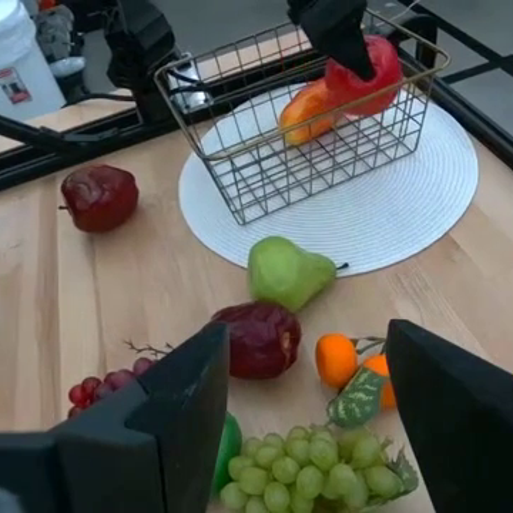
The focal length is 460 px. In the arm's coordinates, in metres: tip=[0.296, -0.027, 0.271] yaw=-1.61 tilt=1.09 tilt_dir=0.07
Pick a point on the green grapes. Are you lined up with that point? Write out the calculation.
Green grapes: at (301, 458)
Where the gripper would land if it went straight down: below the picture
Error right in the picture ~ -0.031 m
Error up in the picture ~ 0.047 m
Picture right, in the arm's axes = (cos(yaw), sin(yaw)) = (cos(-1.61), sin(-1.61)) = (-0.039, -0.999)
Picture up, in the arm's axes = (-sin(yaw), cos(yaw)) = (0.999, -0.039)
Move = error right * picture right + error up * picture up = -0.031 * (-0.039, -0.999) + 0.047 * (0.999, -0.039) = (0.048, 0.029) m
New position = tip + move = (0.296, -0.027) + (0.048, 0.029) = (0.344, 0.002) m
Length of the move = sqrt(0.048**2 + 0.029**2) = 0.056 m
Lined up (within 0.02 m)? 0.056 >= 0.02, so no
